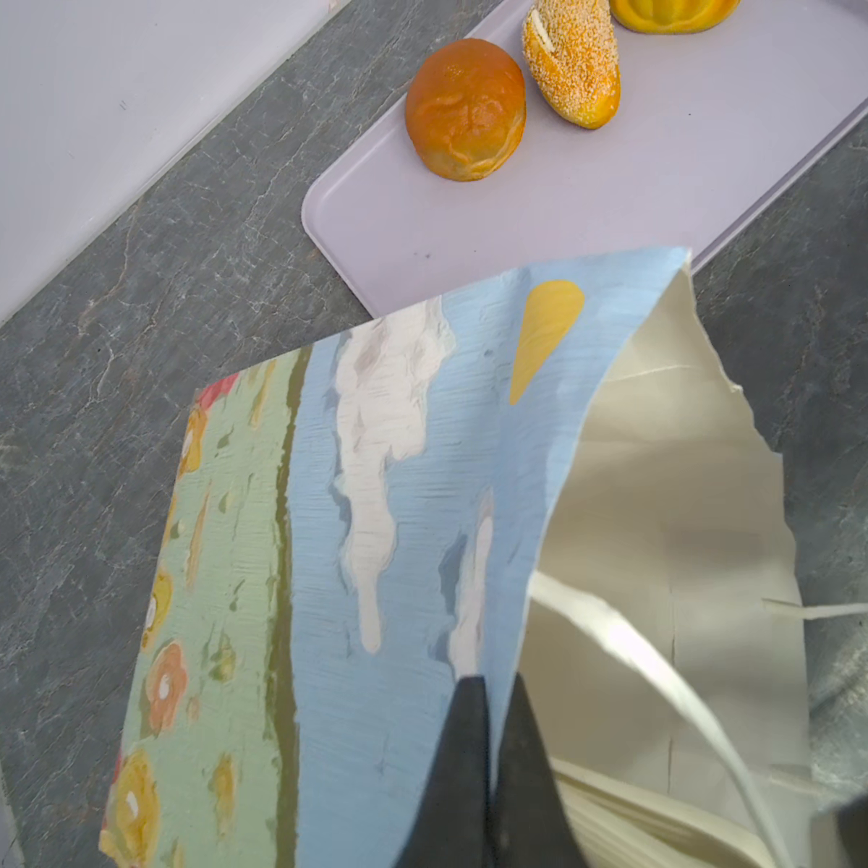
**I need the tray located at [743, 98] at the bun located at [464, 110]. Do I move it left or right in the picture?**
Left.

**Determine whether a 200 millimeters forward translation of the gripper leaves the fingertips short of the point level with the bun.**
Yep.

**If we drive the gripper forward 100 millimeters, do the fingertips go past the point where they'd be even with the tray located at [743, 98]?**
Nope.

